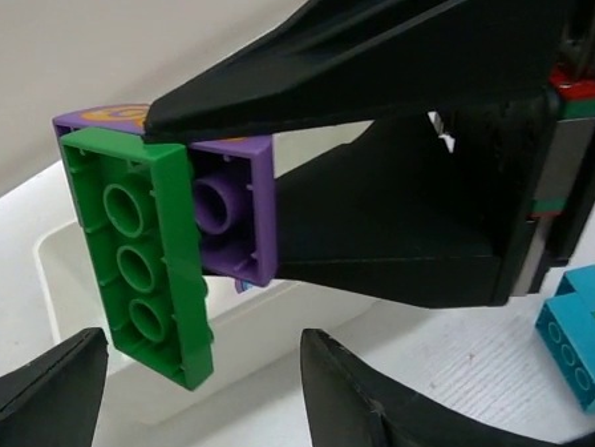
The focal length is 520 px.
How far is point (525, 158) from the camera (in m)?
0.113
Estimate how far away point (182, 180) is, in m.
0.110
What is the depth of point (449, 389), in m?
0.331
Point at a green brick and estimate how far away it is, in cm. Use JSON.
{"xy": [130, 185], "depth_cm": 11.5}
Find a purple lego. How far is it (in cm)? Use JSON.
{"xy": [234, 169], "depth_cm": 11.2}
